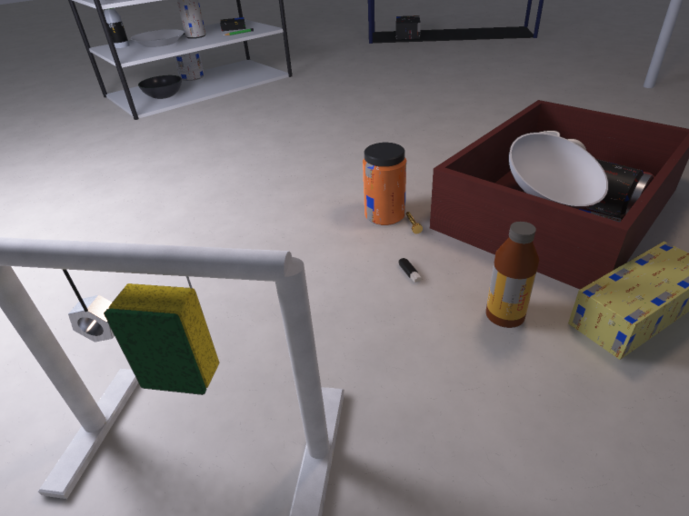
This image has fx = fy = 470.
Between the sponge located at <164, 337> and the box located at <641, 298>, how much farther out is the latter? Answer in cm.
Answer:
Roughly 21.2 centimeters
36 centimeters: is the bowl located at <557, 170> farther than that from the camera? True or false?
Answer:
True
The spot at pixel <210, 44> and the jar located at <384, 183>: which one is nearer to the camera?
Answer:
The jar located at <384, 183>
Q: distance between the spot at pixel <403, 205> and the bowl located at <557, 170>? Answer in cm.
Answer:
Roughly 27.0 centimeters
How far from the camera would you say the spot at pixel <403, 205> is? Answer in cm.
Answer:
Roughly 84.6 centimeters
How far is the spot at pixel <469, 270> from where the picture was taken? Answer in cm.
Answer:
Roughly 74.3 centimeters
